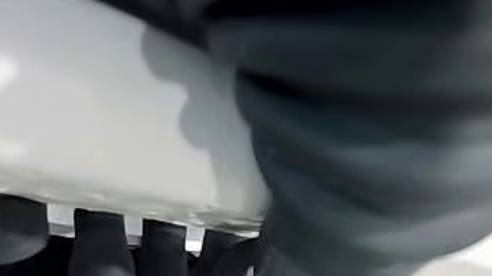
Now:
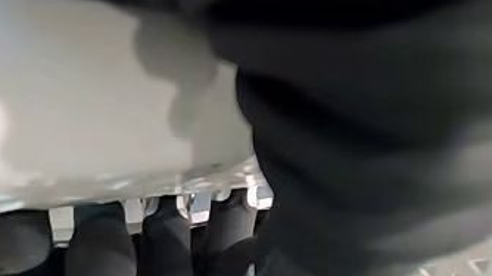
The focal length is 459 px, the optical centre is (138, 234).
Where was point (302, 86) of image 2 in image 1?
on the gripper
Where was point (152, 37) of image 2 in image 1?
moved
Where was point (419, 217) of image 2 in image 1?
on the gripper
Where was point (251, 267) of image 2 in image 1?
on the gripper
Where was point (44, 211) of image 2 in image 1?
on the gripper
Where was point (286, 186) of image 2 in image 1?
on the gripper
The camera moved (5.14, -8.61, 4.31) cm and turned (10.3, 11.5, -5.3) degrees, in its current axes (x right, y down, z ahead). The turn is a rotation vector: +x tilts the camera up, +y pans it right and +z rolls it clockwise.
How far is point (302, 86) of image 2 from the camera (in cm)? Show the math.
In image 1: it moves with the camera, so can't triangulate
Depth by eye: about 5.7 cm
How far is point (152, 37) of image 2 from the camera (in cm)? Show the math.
In image 1: it moved, so can't triangulate
Depth by eye: about 6.9 cm
